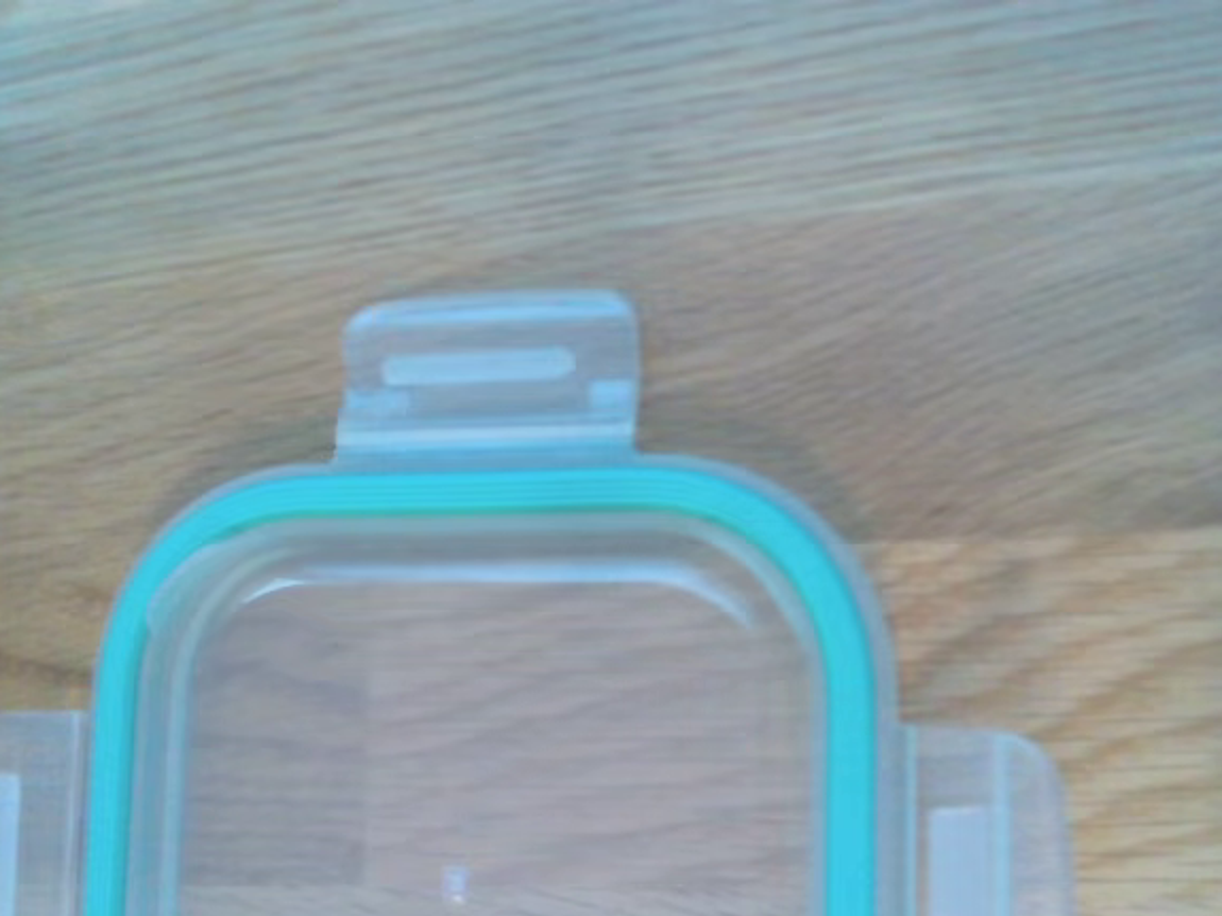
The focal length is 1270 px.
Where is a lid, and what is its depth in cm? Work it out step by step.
Position in the image: (485, 713)
Edge pixels: (103, 656), (872, 656)
Apparent size = 872 - 103 = 769 px
Actual size ≈ 12.5 cm
Depth = focal length * actual size / apparent size = 1270 * 12.5 / 769 = 20.6 cm
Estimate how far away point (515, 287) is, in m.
0.207
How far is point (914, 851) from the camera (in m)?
0.182
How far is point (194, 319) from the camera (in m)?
0.221
